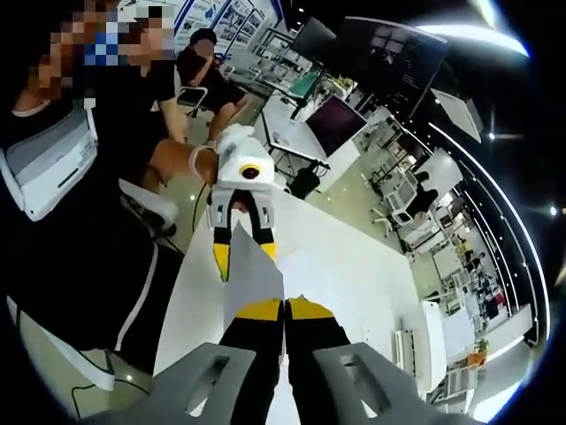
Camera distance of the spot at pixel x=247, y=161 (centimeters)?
21.7 centimeters

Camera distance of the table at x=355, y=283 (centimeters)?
61.2 centimeters

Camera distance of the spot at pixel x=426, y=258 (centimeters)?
380.7 centimeters

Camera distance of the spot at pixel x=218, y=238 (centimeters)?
23.5 centimeters

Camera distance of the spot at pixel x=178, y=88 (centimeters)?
117.9 centimeters

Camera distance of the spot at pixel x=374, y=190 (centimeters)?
407.7 centimeters

